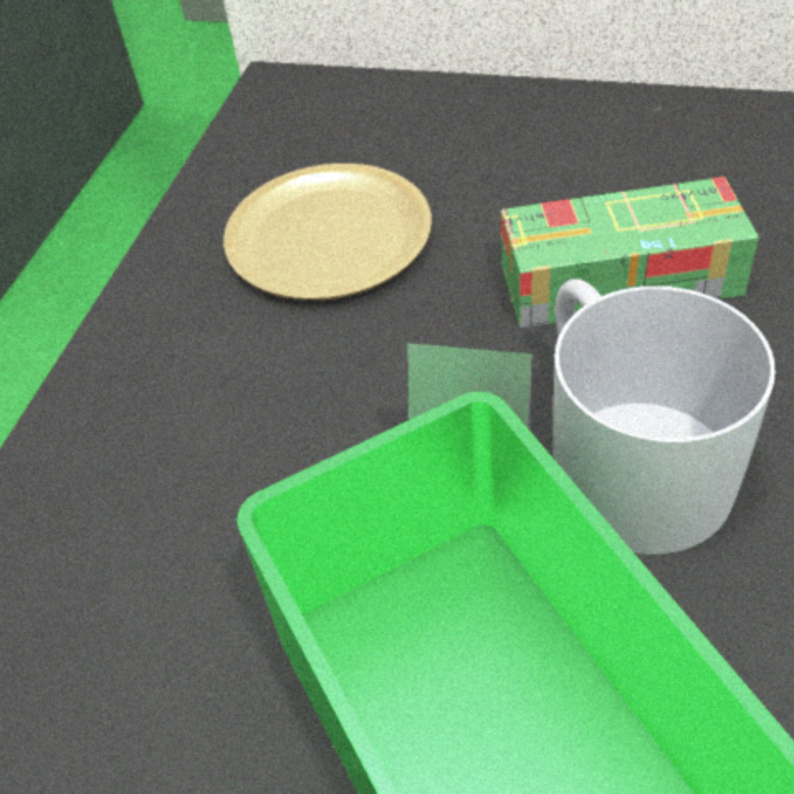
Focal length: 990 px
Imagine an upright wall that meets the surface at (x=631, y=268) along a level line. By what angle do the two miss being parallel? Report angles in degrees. 0
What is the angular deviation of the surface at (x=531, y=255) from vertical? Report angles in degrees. 90
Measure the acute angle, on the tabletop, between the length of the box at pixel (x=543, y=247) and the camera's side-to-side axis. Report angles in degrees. 7
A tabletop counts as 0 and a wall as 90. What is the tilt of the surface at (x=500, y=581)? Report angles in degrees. 0
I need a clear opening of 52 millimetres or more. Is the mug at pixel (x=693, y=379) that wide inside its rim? Yes
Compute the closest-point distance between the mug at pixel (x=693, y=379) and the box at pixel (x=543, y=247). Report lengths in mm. 32
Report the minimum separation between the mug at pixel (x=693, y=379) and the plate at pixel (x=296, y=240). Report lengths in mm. 119
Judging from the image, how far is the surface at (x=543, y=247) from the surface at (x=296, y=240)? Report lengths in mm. 173
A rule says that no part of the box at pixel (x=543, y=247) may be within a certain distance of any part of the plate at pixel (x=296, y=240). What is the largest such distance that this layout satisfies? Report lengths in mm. 48
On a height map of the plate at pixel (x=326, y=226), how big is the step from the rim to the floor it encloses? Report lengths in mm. 9
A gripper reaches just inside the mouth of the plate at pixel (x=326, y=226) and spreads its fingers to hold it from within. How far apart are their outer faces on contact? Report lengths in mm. 127
